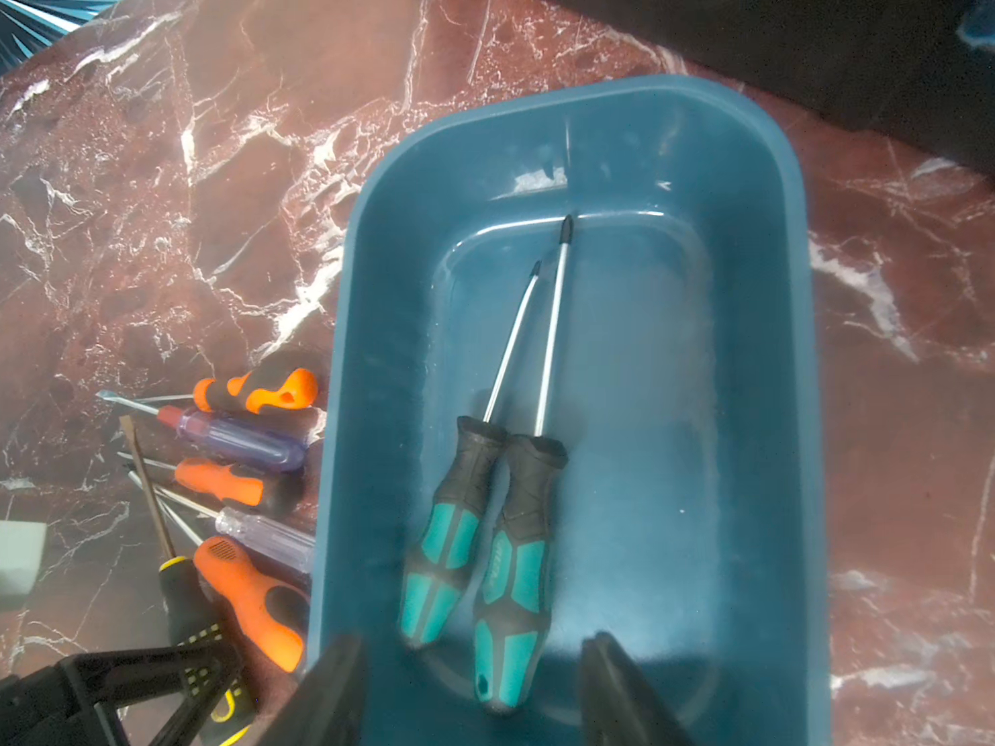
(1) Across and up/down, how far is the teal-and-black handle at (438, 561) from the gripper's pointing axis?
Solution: left by 15 mm / down by 58 mm
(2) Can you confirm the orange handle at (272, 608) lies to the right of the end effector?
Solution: no
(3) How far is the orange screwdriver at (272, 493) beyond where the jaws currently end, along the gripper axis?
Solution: 130 mm
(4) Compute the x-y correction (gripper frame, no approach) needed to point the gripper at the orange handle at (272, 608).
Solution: left by 100 mm / down by 100 mm
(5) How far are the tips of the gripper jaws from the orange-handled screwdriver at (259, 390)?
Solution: 199 mm
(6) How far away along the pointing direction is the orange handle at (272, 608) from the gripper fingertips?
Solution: 94 mm
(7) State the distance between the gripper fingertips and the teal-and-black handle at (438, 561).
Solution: 102 mm
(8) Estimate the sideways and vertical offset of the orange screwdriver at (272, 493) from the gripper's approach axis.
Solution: left by 107 mm / down by 62 mm
